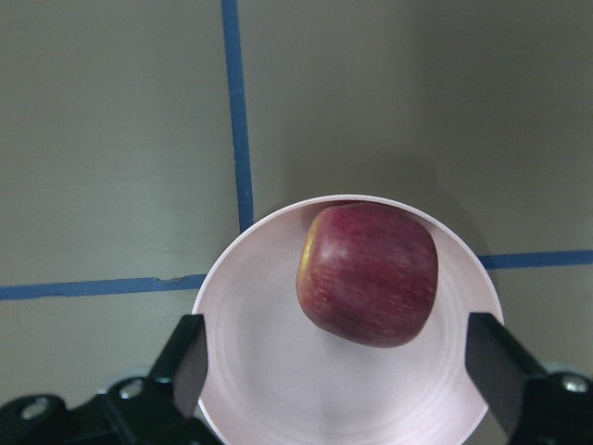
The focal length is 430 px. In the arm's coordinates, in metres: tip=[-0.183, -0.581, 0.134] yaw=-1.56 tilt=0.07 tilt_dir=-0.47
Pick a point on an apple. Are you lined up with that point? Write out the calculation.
Apple: at (367, 275)
Where the gripper would land: (326, 284)
Offset right in the image ≈ 0.020 m
Offset up in the image ≈ 0.006 m
Image right, in the arm's axes = (cos(yaw), sin(yaw)) = (cos(-1.56), sin(-1.56)) = (0.011, -1.000)
Image up, in the arm's axes = (-sin(yaw), cos(yaw)) = (1.000, 0.011)
Move = offset right · image right + offset up · image up = 0.020 · (0.011, -1.000) + 0.006 · (1.000, 0.011) = (0.006, -0.020) m
Target = tip + move = (-0.183, -0.581) + (0.006, -0.020) = (-0.177, -0.601) m
Distance to move = √(0.006² + (-0.020)²) = 0.021 m
Lined up (within 0.02 m)? 0.021 ≥ 0.02, so no
